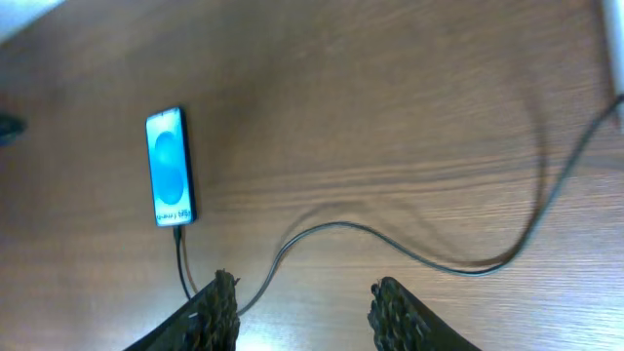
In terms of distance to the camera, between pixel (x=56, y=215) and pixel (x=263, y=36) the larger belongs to pixel (x=56, y=215).
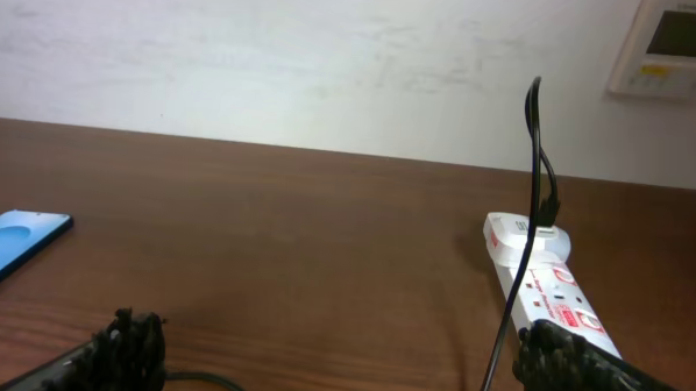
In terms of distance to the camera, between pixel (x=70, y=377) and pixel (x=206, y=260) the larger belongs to pixel (x=206, y=260).
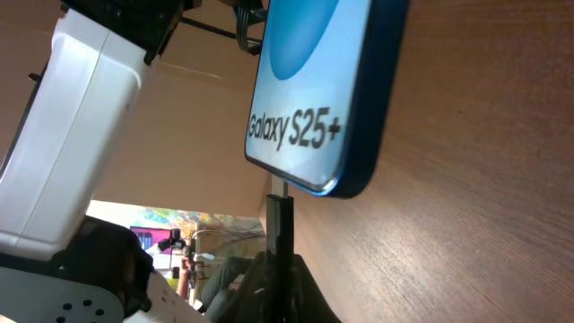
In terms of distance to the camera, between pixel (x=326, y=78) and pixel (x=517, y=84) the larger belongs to pixel (x=517, y=84).
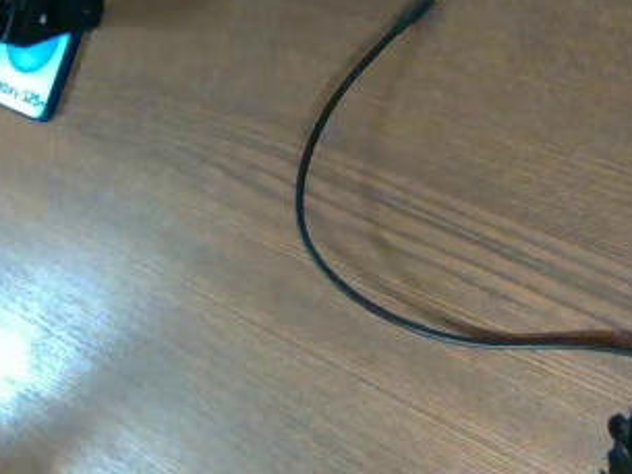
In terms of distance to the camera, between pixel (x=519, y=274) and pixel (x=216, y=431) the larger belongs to pixel (x=216, y=431).
